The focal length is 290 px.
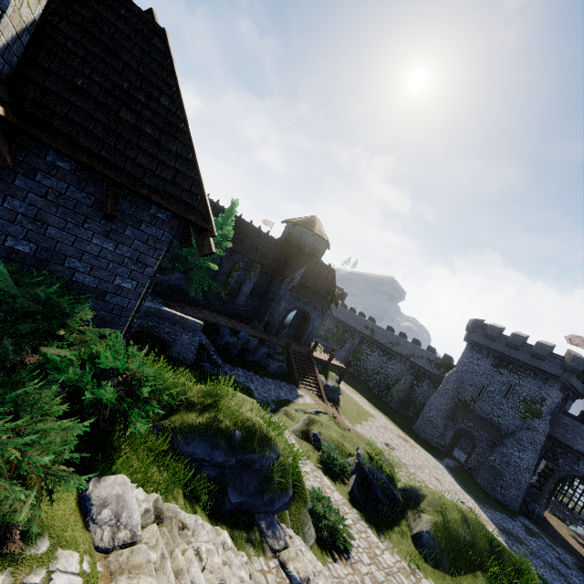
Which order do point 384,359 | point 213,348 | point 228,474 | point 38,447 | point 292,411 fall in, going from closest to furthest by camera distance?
point 38,447 → point 228,474 → point 292,411 → point 213,348 → point 384,359

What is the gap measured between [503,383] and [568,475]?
32.4 feet

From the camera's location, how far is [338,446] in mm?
16484

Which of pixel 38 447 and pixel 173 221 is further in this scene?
pixel 173 221

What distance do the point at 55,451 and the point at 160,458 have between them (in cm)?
307

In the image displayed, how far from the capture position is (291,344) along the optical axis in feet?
91.5

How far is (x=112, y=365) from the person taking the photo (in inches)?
172

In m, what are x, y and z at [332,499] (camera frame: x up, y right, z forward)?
(-8.65, 1.69, 12.17)

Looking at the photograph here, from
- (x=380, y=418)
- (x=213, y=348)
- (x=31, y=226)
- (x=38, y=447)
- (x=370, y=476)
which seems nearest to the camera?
(x=38, y=447)

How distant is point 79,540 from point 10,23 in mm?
5691

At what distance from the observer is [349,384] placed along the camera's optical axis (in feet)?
147

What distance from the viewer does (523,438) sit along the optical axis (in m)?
31.1

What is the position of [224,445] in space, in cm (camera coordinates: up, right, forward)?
(-350, -155, 665)

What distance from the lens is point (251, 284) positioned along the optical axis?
30.1 meters

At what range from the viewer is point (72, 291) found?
205 inches

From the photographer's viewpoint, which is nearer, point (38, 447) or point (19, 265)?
point (38, 447)

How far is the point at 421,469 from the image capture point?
26781 millimetres

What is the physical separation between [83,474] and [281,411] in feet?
53.2

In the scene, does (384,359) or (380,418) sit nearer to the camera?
(380,418)

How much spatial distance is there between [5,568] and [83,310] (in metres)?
2.71

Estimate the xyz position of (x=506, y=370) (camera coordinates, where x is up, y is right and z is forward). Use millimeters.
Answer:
(-9226, 25413, 34531)

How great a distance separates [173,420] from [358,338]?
173 feet

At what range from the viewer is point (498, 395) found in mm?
34219
